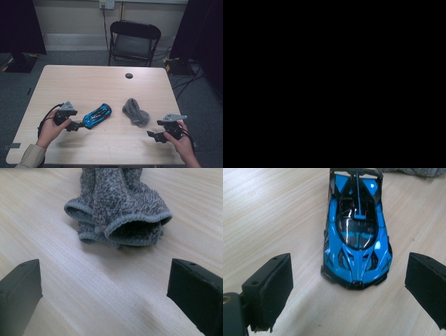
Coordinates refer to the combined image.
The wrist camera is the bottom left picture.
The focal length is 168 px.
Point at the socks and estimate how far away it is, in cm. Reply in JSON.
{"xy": [119, 200], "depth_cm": 11.0}
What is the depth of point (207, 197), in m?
0.178
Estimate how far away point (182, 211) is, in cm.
17.2
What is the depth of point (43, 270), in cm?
15.6
